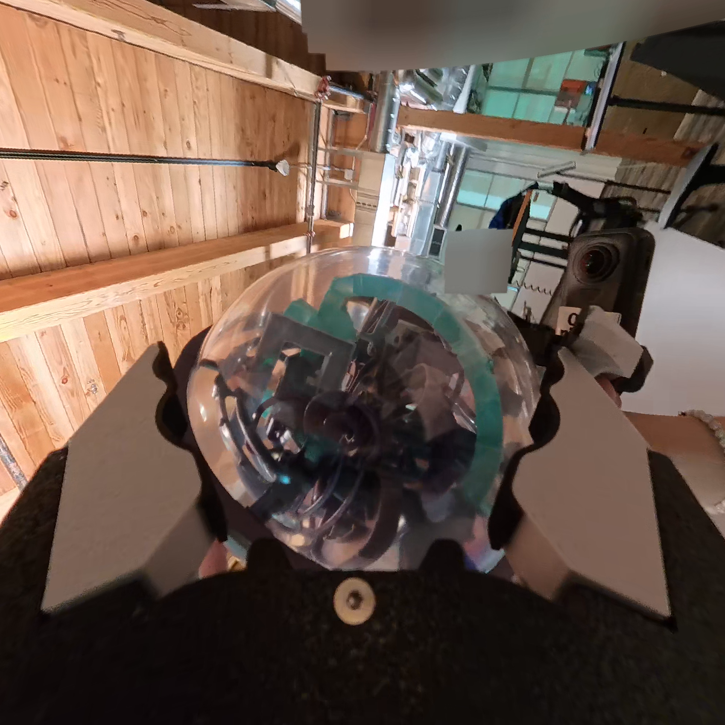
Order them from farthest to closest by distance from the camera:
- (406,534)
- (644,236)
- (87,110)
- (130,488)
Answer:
1. (87,110)
2. (644,236)
3. (406,534)
4. (130,488)

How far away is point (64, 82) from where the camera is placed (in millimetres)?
1714

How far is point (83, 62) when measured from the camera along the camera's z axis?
1.750m

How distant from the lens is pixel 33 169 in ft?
5.608

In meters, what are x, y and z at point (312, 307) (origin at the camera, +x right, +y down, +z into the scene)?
(-0.020, -0.021, 0.135)

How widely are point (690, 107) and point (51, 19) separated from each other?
8.844ft

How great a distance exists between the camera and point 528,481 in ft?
0.239

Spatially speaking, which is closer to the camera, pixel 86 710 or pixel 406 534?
pixel 86 710

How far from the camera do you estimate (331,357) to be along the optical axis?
0.422 feet

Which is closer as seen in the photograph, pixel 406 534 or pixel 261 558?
pixel 261 558

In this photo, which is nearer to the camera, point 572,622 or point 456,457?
point 572,622

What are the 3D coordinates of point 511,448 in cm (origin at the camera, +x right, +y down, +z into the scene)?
(5.1, 3.0, 11.8)

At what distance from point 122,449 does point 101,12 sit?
91.11 inches

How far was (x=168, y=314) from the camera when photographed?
2.721 m

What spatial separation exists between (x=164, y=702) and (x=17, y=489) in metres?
3.055

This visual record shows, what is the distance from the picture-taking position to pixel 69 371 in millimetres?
2181

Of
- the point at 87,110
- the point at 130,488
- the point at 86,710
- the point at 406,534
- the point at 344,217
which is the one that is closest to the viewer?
the point at 86,710

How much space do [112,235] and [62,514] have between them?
2719mm

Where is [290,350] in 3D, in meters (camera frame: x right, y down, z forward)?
(-0.028, -0.005, 0.131)

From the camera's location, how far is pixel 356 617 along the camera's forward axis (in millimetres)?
50

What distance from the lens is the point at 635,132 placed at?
13.400ft

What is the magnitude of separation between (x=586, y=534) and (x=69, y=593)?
0.088 m

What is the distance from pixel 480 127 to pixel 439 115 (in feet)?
1.460
